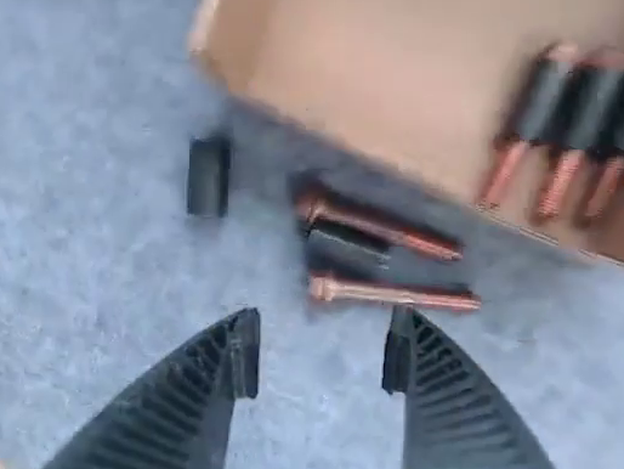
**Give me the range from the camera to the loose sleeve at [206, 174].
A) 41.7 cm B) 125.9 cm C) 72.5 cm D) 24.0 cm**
D

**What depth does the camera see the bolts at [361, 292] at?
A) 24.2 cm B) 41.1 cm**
A

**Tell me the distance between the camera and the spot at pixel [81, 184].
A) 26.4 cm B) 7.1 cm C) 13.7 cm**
A

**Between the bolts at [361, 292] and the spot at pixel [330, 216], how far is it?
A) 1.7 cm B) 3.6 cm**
B

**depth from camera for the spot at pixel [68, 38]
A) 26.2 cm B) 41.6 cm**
A

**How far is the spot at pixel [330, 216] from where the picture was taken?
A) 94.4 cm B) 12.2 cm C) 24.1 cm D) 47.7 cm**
C

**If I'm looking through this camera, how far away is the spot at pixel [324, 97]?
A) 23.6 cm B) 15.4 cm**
A

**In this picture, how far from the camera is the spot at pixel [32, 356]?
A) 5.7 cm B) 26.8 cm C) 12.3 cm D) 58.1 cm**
B

